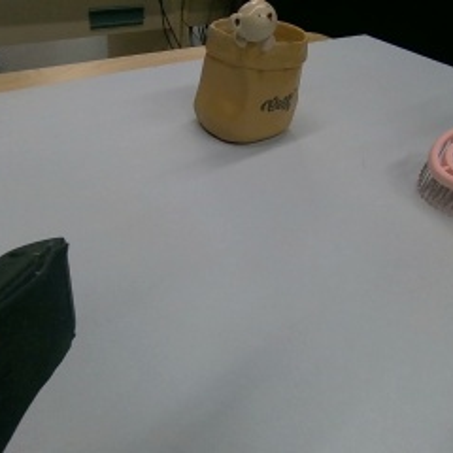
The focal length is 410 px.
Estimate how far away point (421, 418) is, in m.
0.17
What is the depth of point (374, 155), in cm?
34.1
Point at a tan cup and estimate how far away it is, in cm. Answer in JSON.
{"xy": [246, 97], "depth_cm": 30.0}
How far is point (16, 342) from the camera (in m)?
0.07
